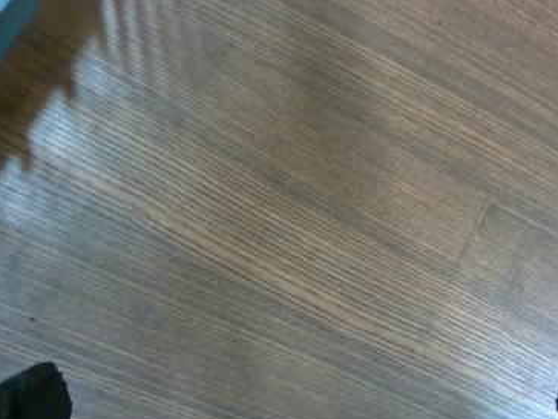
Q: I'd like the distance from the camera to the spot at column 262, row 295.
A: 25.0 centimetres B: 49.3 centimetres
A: A
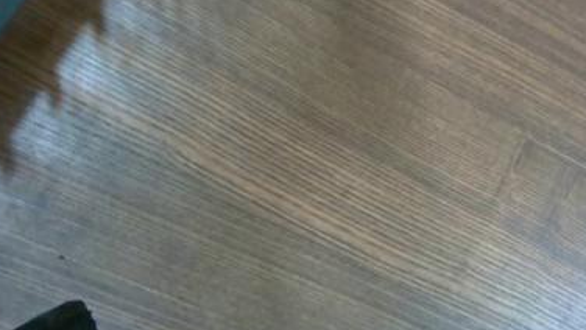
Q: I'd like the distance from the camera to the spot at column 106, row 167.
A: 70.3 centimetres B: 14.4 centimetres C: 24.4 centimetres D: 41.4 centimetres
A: C
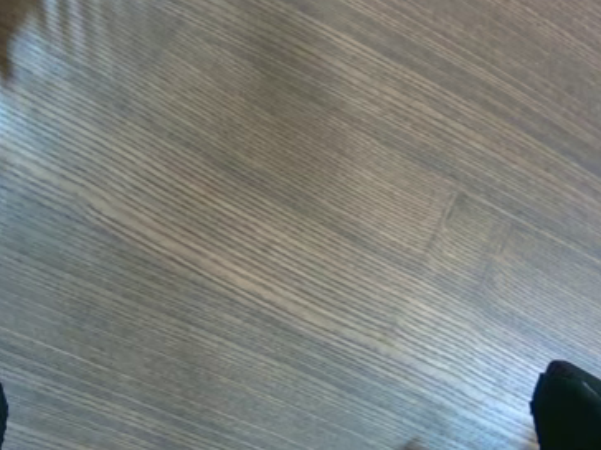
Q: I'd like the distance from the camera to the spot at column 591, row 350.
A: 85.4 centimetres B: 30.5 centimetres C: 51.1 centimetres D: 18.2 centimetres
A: B
